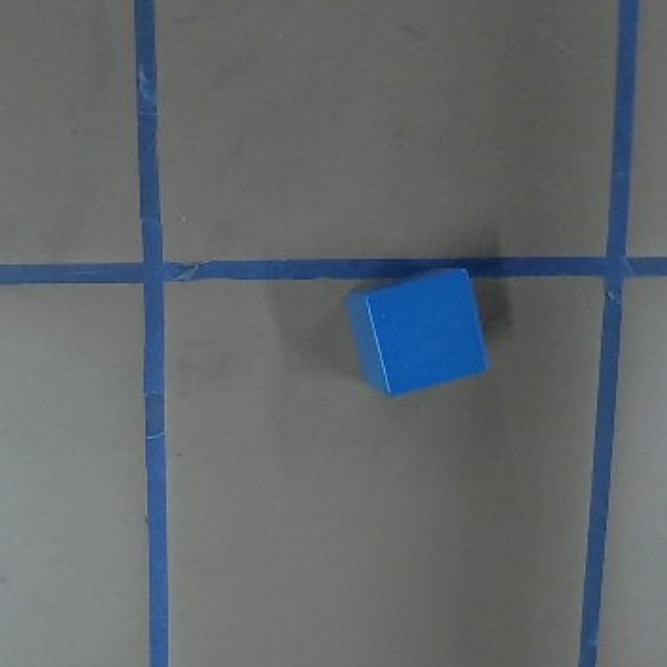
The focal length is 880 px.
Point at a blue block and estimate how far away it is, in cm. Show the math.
Position in the image: (416, 325)
Endpoints: (358, 347), (479, 318)
Apparent size = sqrt((479 - 358)^2 + (347 - 318)^2) = 124 px
Actual size ≈ 5.8 cm
Depth = focal length * actual size / apparent size = 880 * 5.8 / 124 = 41.2 cm
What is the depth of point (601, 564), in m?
0.48
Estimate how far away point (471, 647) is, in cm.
48.6
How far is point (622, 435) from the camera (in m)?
0.47
